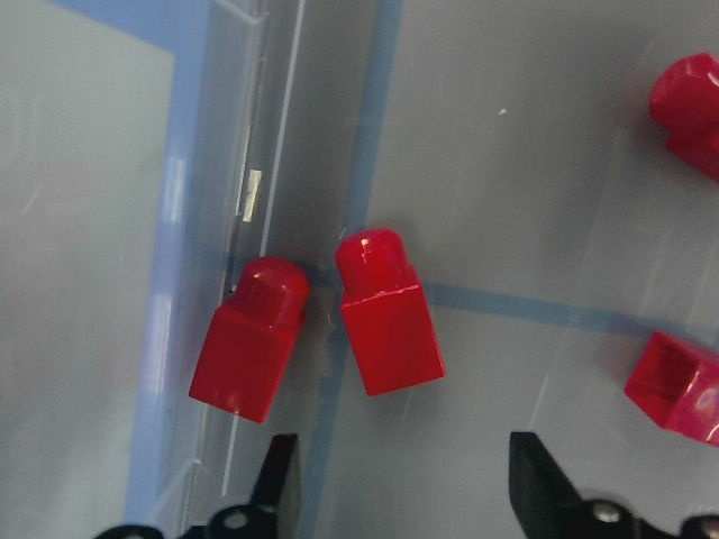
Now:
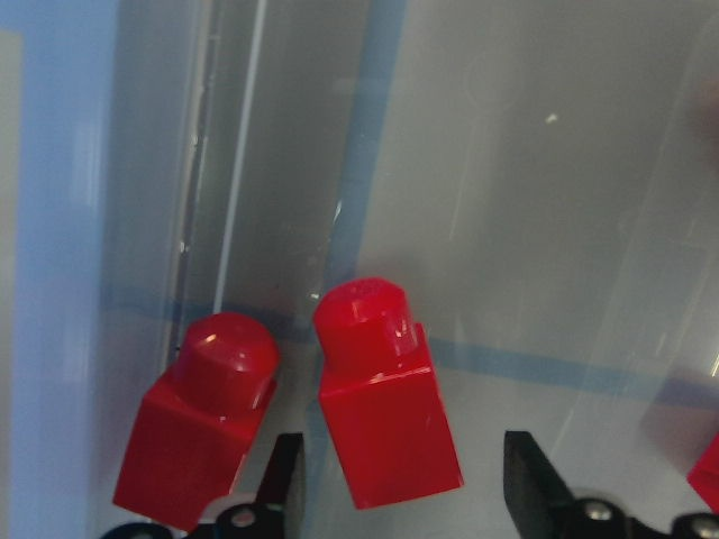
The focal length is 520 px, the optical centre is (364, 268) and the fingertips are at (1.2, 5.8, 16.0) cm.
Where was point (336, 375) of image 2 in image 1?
[351, 293]
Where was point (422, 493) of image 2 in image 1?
[414, 382]
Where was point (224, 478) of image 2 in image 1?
[271, 373]
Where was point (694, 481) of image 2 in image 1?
[630, 392]
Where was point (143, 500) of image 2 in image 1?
[211, 392]
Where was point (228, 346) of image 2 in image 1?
[275, 276]
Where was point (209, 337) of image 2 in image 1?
[261, 271]
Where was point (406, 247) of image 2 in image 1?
[402, 211]
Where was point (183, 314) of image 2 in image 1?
[235, 265]
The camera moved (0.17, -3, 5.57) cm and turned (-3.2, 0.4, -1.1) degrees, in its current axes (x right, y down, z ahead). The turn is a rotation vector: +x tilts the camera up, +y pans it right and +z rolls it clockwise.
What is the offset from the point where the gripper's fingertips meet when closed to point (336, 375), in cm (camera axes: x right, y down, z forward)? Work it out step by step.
Same point in image 1: (351, 293)
Lens distortion: small
Without the rotation = (351, 293) rotated by (3.2, -0.4, 1.1) degrees = (347, 264)
Shift in y = 264 - 375 = -111 px
Pixels from centre = 264 - 268 = -4 px
Depth = (focal length * move down - pixels from centre * move ahead) / shift = (520 * (-3) - (-4) * 5.57) / (-111) = (-1560 - (-22.28)) / (-111) = -1537.72 / (-111) = 13.9 cm
Right of the camera = (x - centre x) * depth / focal length = (336 - 364) * 13.9 / 520 = -0.7 cm
Down from the camera = (y - centre y) * depth / focal length = (375 - 268) * 13.9 / 520 = 2.9 cm
From the fingertips = (right, down, depth) - fingertips = (-0.7, 2.9, 13.9) - (1.2, 5.8, 16.0) = (-1.9, -2.9, -2.1) cm
Would closing now pinch that exact spot? no
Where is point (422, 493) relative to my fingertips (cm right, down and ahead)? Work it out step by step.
Same point in image 1: (414, 382)
Lens distortion: small
Without the rotation = (414, 382) rotated by (3.2, -0.4, 1.1) degrees = (408, 353)
Shift in y = 353 - 493 = -140 px
Pixels from centre = 353 - 268 = 85 px
Depth = (focal length * move down - pixels from centre * move ahead) / shift = (520 * (-3) - 85 * 5.57) / (-140) = (-1560 - 473.45) / (-140) = -2033.45 / (-140) = 14.5 cm
Right of the camera = (x - centre x) * depth / focal length = (422 - 364) * 14.5 / 520 = 1.6 cm
Down from the camera = (y - centre y) * depth / focal length = (493 - 268) * 14.5 / 520 = 6.3 cm
From the fingertips = (right, down, depth) - fingertips = (1.6, 6.3, 14.5) - (1.2, 5.8, 16.0) = (0.4, 0.5, -1.5) cm
Would closing now pinch that exact spot? yes
